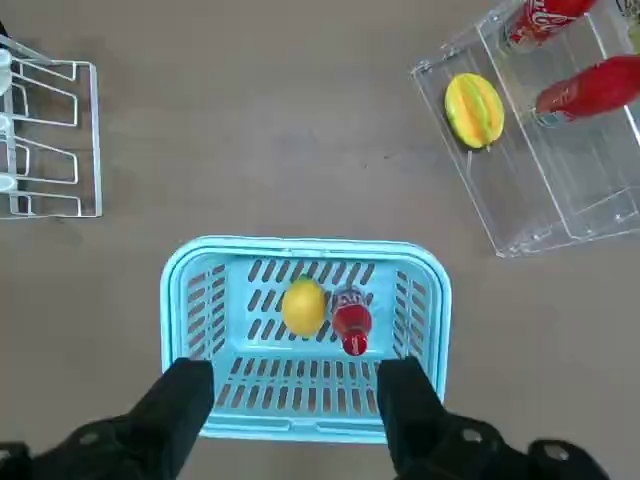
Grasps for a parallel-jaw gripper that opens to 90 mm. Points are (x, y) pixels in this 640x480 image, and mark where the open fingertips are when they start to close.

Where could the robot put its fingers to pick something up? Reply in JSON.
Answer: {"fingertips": [[444, 126], [502, 95]]}

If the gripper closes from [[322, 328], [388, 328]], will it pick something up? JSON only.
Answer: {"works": true}

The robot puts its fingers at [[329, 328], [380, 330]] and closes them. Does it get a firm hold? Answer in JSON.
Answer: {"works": true}

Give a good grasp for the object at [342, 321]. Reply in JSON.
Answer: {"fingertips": [[329, 331], [380, 327]]}

